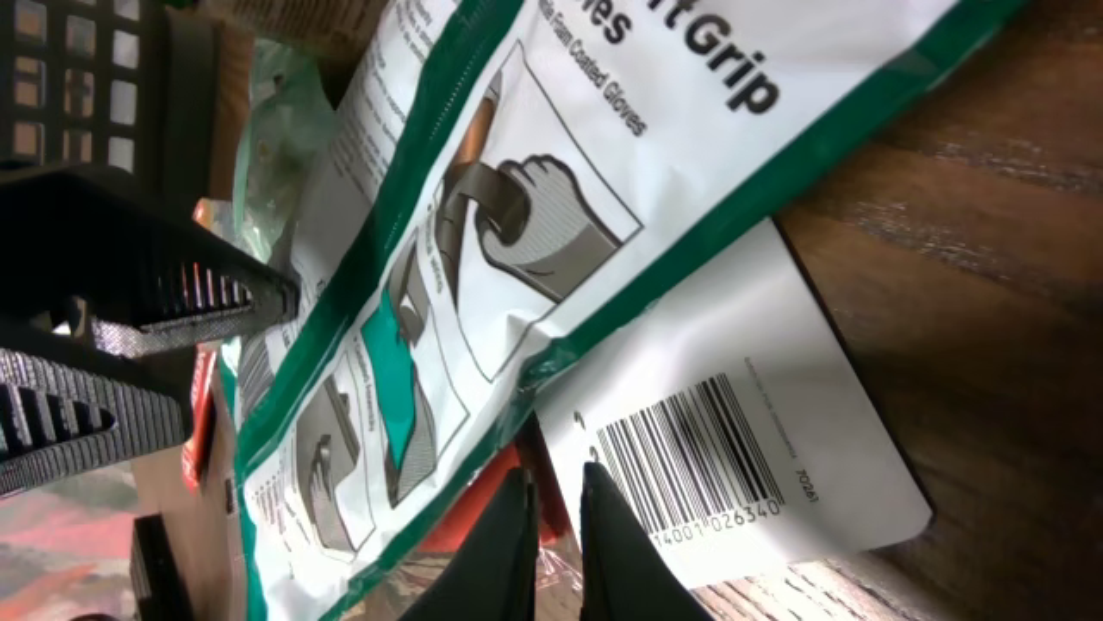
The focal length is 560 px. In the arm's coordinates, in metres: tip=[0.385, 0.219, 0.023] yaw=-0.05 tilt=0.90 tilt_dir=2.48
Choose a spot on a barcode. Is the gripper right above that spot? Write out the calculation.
Barcode: pixel (683, 457)
Spot straight below the gripper: (657, 479)
Error right in the picture ≈ 0.006 m
Error up in the picture ≈ 0.005 m
Picture right, in the arm's axes = (cos(yaw), sin(yaw)) = (cos(-0.05), sin(-0.05)) = (0.999, -0.050)
Picture up, in the arm's axes = (-sin(yaw), cos(yaw)) = (0.050, 0.999)
Move = error right × picture right + error up × picture up = 0.006 × (0.999, -0.050) + 0.005 × (0.050, 0.999) = (0.006, 0.005) m
New position = tip + move = (0.385, 0.219) + (0.006, 0.005) = (0.391, 0.224) m
Length of the move = √(0.006² + 0.005²) = 0.008 m
Lined up (within 0.02 m)? 0.008 < 0.02, so yes
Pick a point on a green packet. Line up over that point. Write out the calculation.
Green packet: pixel (623, 121)
Spot straight below the gripper: (657, 479)
Error right in the picture ≈ 0.007 m (measured in the arm's xy plane; from this camera angle, the point appears left of the landing spot)
Error up in the picture ≈ 0.069 m
Picture right, in the arm's axes = (cos(yaw), sin(yaw)) = (cos(-0.05), sin(-0.05)) = (0.999, -0.050)
Picture up, in the arm's axes = (-sin(yaw), cos(yaw)) = (0.050, 0.999)
Move = error right × picture right + error up × picture up = 0.007 × (0.999, -0.050) + 0.069 × (0.050, 0.999) = (0.010, 0.069) m
New position = tip + move = (0.385, 0.219) + (0.010, 0.069) = (0.395, 0.288) m
Length of the move = √(0.010² + 0.069²) = 0.070 m
Already lined up (within 0.02 m)? 0.070 ≥ 0.02, so no
